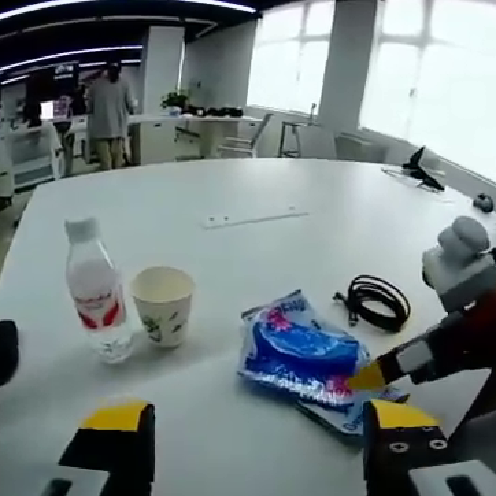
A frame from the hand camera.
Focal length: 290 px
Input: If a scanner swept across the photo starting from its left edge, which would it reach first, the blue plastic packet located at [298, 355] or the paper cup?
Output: the paper cup
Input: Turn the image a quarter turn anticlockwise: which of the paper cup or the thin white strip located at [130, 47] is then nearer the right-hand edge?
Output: the paper cup
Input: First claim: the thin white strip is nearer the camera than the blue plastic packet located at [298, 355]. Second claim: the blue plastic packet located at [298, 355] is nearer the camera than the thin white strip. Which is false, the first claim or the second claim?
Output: the first claim
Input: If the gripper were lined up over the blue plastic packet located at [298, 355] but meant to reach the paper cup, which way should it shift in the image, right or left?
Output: left
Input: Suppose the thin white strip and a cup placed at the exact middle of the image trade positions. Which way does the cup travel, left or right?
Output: left
